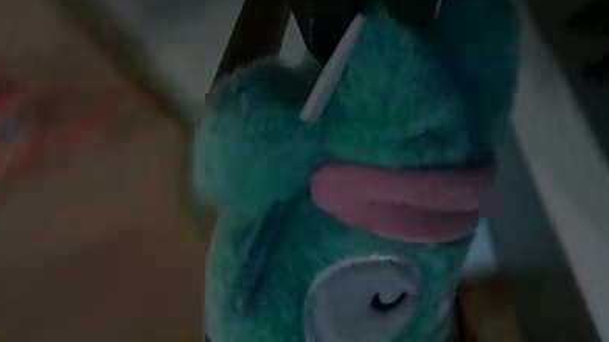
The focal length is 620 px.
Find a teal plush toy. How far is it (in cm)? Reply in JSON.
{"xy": [351, 207], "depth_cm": 10.2}
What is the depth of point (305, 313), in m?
0.111
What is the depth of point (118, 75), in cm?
16.8
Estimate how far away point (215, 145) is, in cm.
9.7
